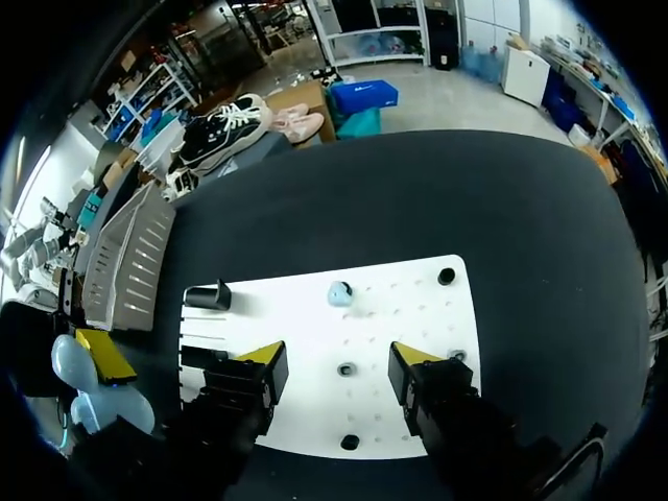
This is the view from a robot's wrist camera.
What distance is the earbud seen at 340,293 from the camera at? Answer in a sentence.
The earbud seen at 340,293 sits 14.0 cm from the camera.

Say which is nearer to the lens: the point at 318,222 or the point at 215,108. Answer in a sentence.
In this photo, of the point at 318,222 and the point at 215,108, the one closer to the camera is the point at 318,222.

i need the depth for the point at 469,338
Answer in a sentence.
From the viewpoint of this photo, the point at 469,338 is 13.6 cm away.

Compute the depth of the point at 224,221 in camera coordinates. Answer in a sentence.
As far as I can tell, the point at 224,221 is 25.9 cm from the camera.

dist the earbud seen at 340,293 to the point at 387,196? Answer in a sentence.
The real-world distance between the earbud seen at 340,293 and the point at 387,196 is approximately 12.0 cm.

